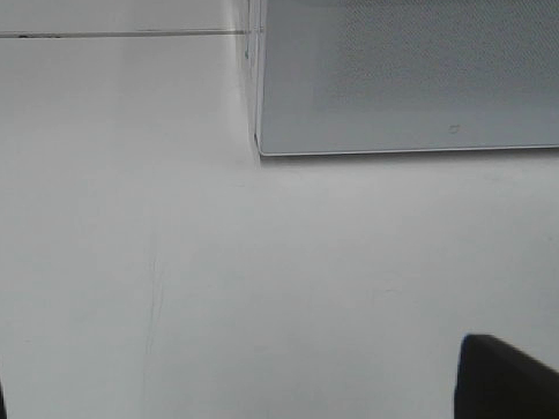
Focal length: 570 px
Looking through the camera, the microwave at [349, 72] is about 480 millimetres away.
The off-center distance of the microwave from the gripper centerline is 103 millimetres to the right.
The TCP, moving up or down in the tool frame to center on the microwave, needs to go 39 millimetres up.
